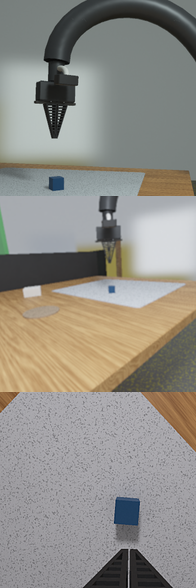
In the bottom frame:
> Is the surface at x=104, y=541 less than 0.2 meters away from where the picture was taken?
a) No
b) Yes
a
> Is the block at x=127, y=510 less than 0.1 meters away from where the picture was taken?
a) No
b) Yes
a
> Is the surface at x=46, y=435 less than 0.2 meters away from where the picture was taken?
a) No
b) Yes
a
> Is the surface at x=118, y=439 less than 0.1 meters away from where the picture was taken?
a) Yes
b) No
b
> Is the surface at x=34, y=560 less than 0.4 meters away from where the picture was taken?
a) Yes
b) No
a
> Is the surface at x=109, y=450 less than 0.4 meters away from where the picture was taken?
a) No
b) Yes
b
